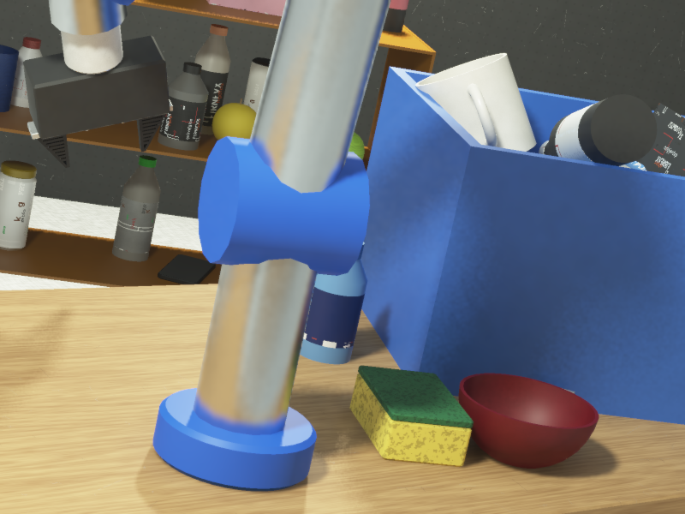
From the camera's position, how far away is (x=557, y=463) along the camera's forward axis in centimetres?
163.9

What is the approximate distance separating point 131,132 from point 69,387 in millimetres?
1868

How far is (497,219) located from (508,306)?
0.259 feet

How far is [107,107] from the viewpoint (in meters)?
1.882

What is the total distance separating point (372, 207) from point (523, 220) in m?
0.267

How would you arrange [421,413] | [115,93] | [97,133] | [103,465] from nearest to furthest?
[103,465]
[421,413]
[115,93]
[97,133]

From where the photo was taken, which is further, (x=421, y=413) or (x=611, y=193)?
(x=611, y=193)

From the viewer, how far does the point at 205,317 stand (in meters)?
1.839

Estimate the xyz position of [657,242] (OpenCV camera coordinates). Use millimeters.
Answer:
(271, -13, 1768)

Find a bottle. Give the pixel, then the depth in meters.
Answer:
[604, 132], 1.782 meters

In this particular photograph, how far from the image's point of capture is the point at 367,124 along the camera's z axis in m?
4.838

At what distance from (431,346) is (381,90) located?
1949mm

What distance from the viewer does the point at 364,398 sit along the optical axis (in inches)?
64.94

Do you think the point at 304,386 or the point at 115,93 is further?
the point at 115,93

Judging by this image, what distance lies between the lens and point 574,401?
1685 millimetres

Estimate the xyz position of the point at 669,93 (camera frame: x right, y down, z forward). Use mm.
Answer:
(793, -396, 4979)

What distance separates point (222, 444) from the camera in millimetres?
1463

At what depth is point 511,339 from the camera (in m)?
1.768
